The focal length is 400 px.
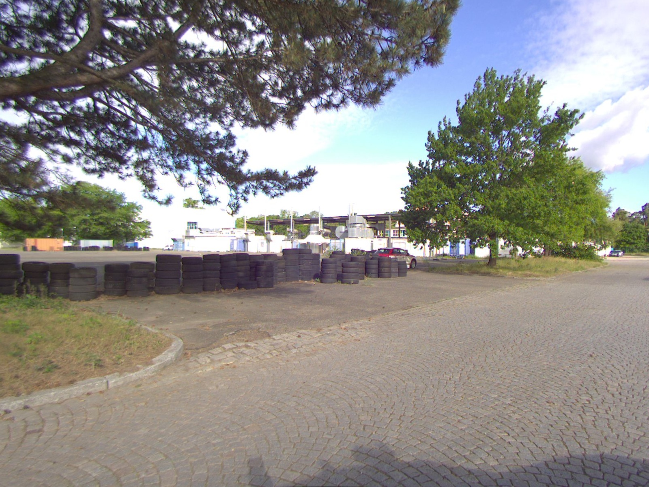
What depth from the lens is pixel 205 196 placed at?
363 inches

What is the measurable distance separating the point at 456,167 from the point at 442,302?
14088 millimetres

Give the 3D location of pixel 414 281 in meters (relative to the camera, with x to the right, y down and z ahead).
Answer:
(3.57, 1.46, 15.88)

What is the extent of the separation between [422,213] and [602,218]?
29308 millimetres

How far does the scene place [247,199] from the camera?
33.3 feet

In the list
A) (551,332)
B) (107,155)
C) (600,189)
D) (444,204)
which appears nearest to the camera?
(551,332)

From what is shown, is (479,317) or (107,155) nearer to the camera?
(479,317)

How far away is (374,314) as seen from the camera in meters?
8.82

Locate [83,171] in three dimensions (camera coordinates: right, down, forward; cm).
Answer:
(-742, -214, 1237)

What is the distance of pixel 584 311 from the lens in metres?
9.17

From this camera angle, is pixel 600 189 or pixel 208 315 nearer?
pixel 208 315

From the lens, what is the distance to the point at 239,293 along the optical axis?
11.8m

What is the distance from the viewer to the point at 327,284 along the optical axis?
555 inches

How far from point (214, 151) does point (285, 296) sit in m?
4.27

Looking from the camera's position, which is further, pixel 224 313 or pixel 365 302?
pixel 365 302

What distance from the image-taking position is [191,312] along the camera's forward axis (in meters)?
8.51

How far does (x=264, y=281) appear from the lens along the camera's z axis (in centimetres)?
1402

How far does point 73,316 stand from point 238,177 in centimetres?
436

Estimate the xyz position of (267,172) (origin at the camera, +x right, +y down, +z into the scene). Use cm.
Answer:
(-138, -164, 967)

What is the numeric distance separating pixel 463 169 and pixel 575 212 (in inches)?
812

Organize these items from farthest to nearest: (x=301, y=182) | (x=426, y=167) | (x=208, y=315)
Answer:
1. (x=426, y=167)
2. (x=301, y=182)
3. (x=208, y=315)

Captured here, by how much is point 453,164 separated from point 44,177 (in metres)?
19.8

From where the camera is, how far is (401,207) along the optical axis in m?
27.2
